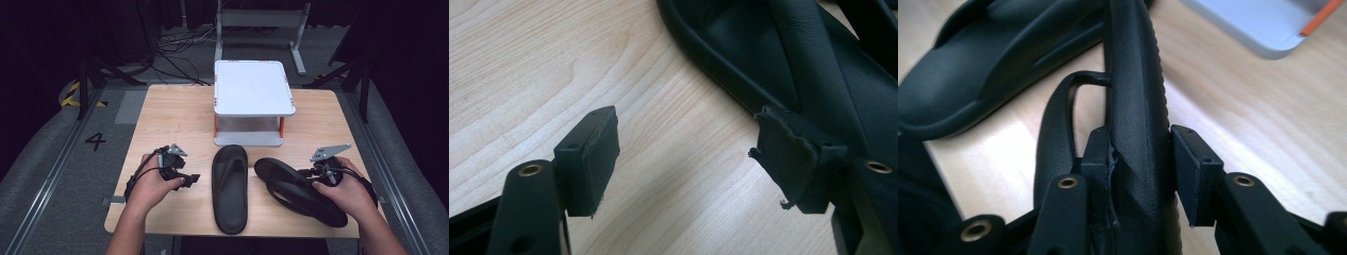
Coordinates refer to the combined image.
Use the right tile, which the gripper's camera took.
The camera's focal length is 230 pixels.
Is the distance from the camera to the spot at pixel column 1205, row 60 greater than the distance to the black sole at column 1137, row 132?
yes
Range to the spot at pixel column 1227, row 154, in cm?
about 18.8 cm
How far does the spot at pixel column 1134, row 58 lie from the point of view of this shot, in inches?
about 3.9 in
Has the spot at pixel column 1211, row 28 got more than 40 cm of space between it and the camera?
no
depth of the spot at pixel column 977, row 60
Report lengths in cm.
about 21.7 cm
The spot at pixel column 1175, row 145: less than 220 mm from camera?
yes
